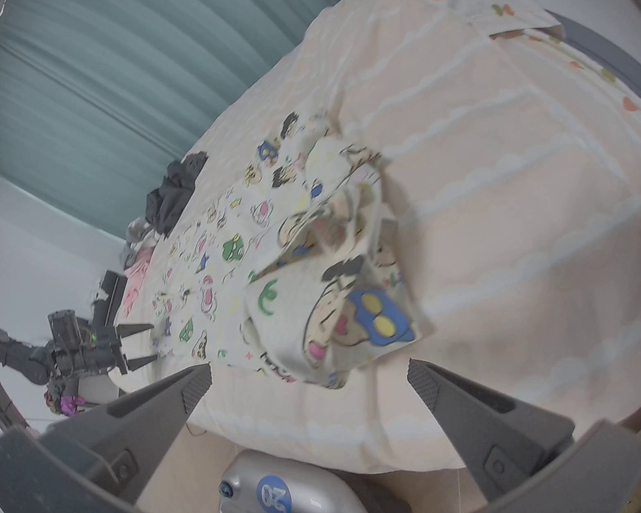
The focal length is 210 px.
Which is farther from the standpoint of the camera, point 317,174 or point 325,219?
point 317,174

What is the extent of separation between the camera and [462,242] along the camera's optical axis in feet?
0.45

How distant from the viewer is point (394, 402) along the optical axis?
0.411ft

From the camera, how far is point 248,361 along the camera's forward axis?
195 mm

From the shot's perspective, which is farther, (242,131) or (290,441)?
(242,131)

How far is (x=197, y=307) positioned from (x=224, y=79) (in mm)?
1587

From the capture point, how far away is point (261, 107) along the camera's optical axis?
0.59 meters

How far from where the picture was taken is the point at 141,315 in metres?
0.54

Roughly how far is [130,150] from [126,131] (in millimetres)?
185

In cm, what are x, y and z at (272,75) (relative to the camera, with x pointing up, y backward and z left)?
(81.7, -76.1, 20.1)

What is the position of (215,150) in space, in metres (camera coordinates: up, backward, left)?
(0.404, -0.694, 0.389)

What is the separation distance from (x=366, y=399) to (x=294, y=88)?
0.60 meters

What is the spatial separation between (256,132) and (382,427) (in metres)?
0.59

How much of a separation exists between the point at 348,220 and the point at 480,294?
0.324 feet

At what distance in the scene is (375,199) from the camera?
0.15m

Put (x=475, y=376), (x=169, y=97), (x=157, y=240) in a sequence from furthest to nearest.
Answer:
(x=169, y=97), (x=157, y=240), (x=475, y=376)

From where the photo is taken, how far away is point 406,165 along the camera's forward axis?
0.19 m

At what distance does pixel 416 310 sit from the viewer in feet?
0.46

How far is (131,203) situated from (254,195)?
7.560 feet

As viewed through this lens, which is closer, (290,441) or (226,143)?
(290,441)

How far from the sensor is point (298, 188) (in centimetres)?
26.5

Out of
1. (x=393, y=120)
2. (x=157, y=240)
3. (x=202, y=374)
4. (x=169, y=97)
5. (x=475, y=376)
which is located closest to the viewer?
(x=202, y=374)

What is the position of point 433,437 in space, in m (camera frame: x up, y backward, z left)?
(-0.119, -0.104, -0.078)
